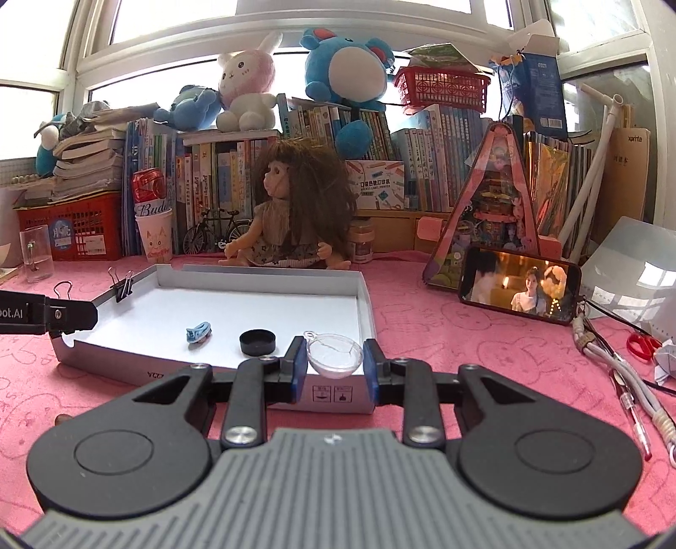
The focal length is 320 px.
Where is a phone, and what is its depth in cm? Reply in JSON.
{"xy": [520, 285], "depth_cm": 35.6}
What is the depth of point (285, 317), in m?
0.347
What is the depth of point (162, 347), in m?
0.265
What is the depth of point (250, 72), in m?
0.590
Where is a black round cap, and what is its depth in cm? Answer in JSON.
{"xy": [258, 341], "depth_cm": 28.3}
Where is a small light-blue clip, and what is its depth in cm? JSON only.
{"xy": [199, 332], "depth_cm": 27.9}
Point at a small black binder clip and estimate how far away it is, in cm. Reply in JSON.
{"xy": [123, 287], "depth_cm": 32.6}
